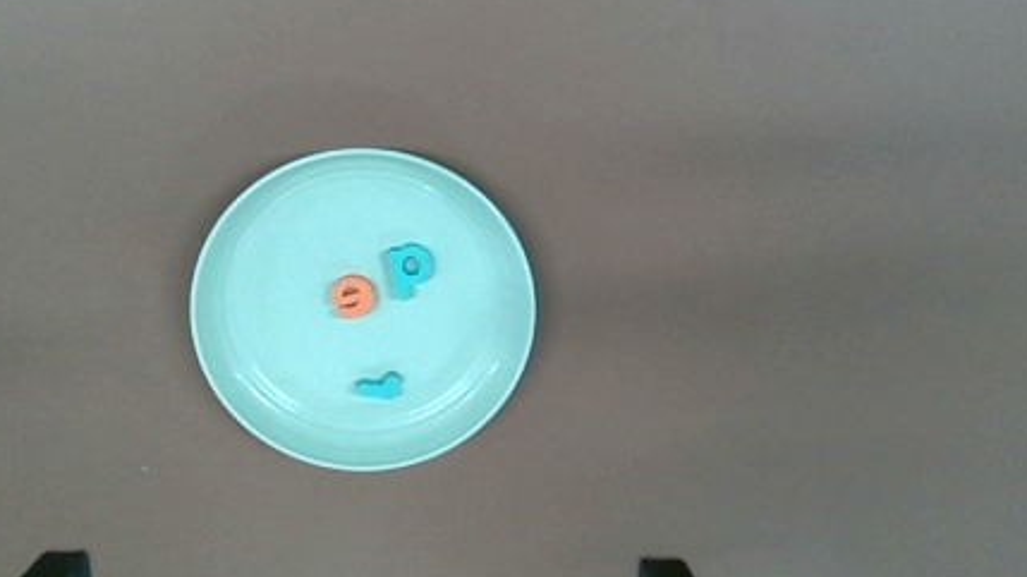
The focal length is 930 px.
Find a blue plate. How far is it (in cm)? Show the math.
Location: (362, 298)
Edge pixels: (192, 310), (535, 310)
Size in pixels = 535 - 192 = 343 px
Actual size ≈ 19.8 cm
Distance from the camera = focal length * actual size / size in pixels = 930 * 19.8 / 343 = 53.7 cm
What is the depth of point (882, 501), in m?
0.610
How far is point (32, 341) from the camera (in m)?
0.558
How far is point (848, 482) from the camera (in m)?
0.605
